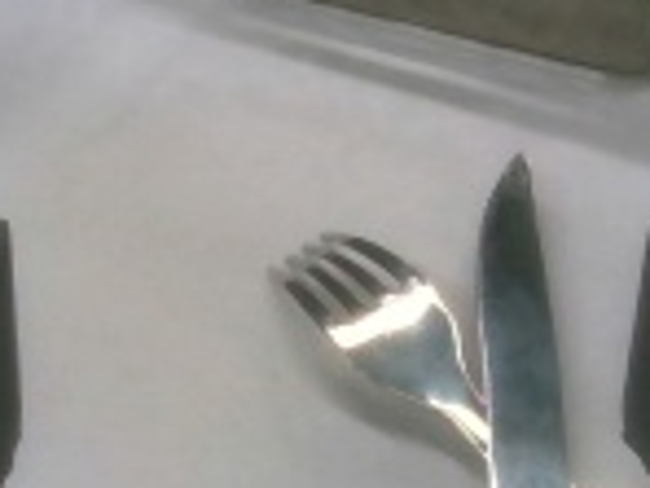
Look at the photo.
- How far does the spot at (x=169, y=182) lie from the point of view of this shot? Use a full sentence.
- The camera sees the spot at (x=169, y=182) at a depth of 272 mm.
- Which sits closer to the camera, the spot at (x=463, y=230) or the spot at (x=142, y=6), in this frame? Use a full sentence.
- Out of the spot at (x=463, y=230) and the spot at (x=142, y=6), closest to the camera is the spot at (x=463, y=230).
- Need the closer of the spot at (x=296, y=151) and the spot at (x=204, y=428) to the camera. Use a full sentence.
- Depth-wise, of the spot at (x=296, y=151) and the spot at (x=204, y=428), the nearer is the spot at (x=204, y=428).
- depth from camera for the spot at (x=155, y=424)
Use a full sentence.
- The spot at (x=155, y=424) lies at roughly 220 mm from the camera.
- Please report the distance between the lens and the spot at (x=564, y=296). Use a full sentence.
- From the look of it, the spot at (x=564, y=296) is 218 mm from the camera.
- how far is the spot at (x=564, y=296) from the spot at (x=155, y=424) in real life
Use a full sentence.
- The direct distance between the spot at (x=155, y=424) and the spot at (x=564, y=296) works out to 97 mm.
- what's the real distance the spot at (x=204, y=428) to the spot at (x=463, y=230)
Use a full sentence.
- The straight-line distance between the spot at (x=204, y=428) and the spot at (x=463, y=230) is 78 mm.
